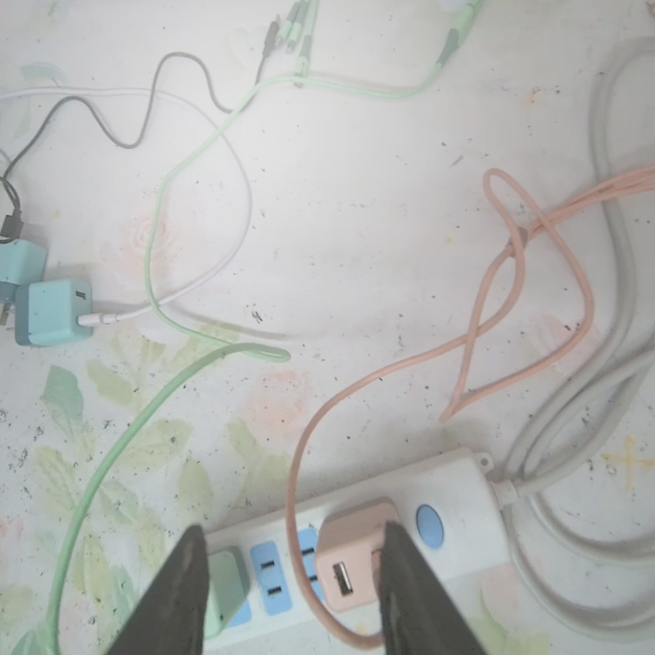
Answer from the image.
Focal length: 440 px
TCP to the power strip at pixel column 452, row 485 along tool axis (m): 0.103
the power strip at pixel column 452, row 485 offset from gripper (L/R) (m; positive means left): -0.086
